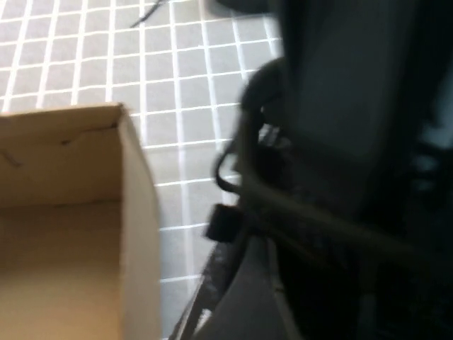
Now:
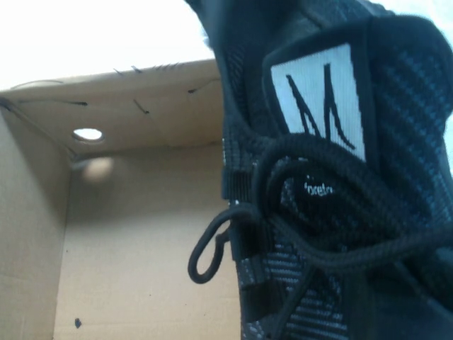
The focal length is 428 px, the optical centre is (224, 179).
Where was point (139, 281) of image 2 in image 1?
out of view
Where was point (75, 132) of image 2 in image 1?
out of view
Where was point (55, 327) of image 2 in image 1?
out of view
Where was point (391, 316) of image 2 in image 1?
on the gripper
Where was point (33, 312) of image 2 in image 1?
out of view
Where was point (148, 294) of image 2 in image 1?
out of view
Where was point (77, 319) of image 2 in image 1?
out of view
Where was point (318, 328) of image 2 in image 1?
out of view
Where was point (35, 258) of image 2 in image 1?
out of view
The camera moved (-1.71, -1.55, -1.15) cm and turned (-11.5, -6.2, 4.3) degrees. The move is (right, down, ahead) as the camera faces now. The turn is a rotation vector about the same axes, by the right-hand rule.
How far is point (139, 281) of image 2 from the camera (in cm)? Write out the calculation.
Match in image 1: out of view, so can't triangulate
Depth: about 37.6 cm
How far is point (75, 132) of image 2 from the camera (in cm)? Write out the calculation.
Match in image 1: out of view, so can't triangulate
Depth: about 38.3 cm
